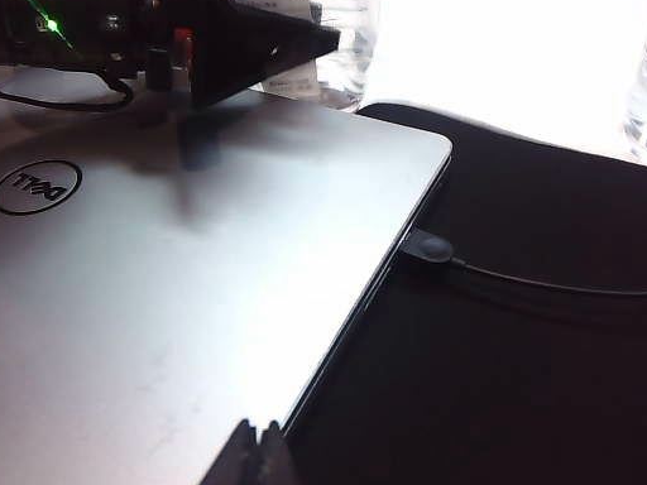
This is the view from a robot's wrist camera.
distance from camera to the surface at (413,431)?
[A] 41.1 cm
[B] 18.8 cm
B
distance from camera to the surface at (399,288)?
[A] 12.5 cm
[B] 22.9 cm
B
distance from camera to the surface at (274,297)?
[A] 13.3 cm
[B] 20.9 cm
B
distance from camera to the surface at (300,399)?
[A] 18.0 cm
[B] 36.9 cm
A
distance from camera to the surface at (399,462)?
[A] 127.1 cm
[B] 34.6 cm
[C] 66.3 cm
[D] 18.0 cm
D
distance from camera to the surface at (119,139)?
[A] 28.4 cm
[B] 16.8 cm
A
